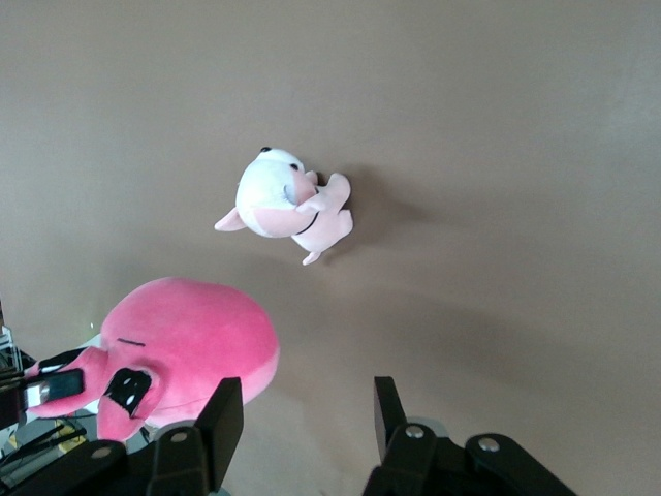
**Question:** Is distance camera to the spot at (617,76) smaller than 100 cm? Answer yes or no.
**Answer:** yes

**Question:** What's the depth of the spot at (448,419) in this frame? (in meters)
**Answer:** Its depth is about 0.605 m.

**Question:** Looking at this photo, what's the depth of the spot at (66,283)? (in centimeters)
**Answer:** About 112.1 cm from the camera.

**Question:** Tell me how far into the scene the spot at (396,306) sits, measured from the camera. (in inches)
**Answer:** Looks like 24.0 in.

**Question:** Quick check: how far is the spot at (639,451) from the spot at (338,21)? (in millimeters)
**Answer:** My estimate is 679 mm.

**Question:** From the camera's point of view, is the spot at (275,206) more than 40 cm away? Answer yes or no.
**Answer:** yes

